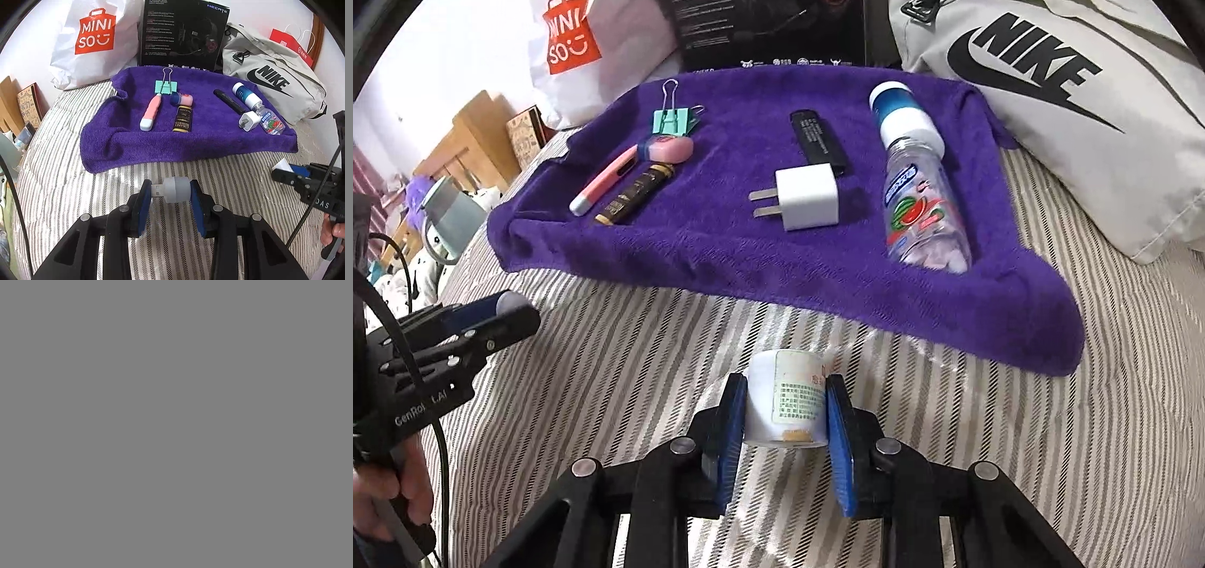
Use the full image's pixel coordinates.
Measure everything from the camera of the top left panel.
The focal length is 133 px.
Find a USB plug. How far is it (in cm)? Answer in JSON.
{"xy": [172, 190], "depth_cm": 10.3}
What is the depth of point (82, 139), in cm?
11.3
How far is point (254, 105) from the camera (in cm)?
22.9
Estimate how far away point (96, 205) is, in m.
0.12
